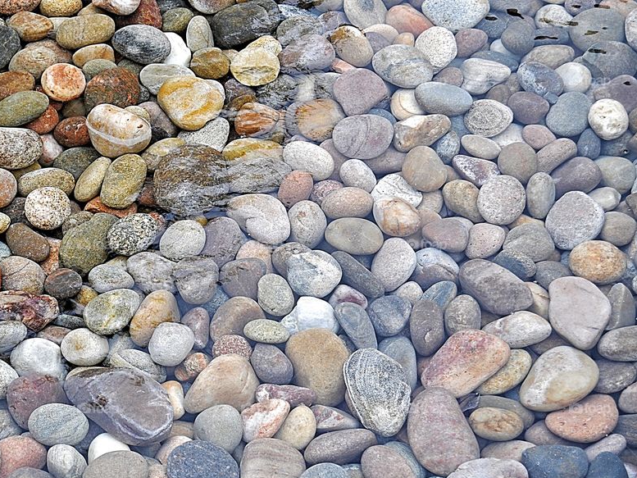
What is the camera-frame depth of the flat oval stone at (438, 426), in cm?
202.0
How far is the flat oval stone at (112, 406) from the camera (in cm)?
207.6
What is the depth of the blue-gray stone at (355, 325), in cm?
229.5
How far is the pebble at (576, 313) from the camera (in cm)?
225.4
